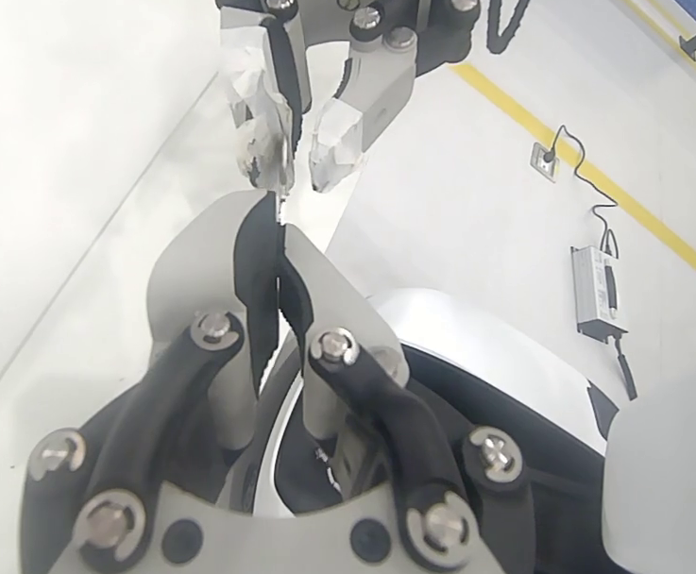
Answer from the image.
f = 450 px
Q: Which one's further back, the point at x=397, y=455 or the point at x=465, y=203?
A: The point at x=465, y=203
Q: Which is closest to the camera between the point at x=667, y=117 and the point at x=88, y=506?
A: The point at x=88, y=506
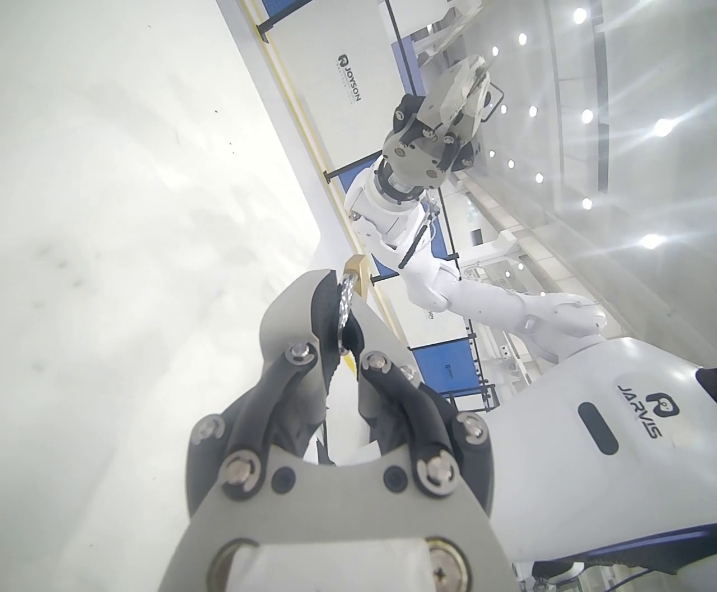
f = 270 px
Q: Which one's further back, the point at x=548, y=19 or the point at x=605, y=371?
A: The point at x=548, y=19
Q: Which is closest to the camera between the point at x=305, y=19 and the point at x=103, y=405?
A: The point at x=103, y=405
